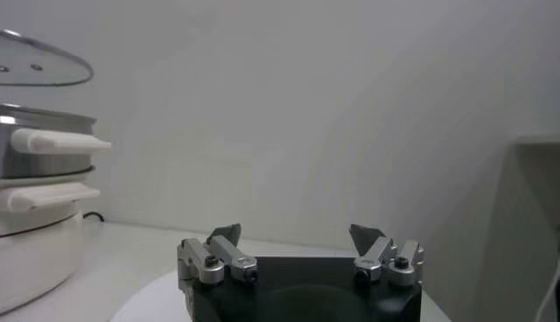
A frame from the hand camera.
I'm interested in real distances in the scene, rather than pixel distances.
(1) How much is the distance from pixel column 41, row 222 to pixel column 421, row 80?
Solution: around 25.6 inches
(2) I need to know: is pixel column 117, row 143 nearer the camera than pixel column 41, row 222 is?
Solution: no
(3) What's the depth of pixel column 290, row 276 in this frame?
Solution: around 5.8 inches
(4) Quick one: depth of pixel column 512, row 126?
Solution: around 22.7 inches
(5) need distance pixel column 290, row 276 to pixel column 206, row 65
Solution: around 21.9 inches
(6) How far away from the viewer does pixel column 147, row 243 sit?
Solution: around 21.3 inches
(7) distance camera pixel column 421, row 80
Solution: around 22.8 inches
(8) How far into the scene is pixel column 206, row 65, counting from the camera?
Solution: around 24.0 inches
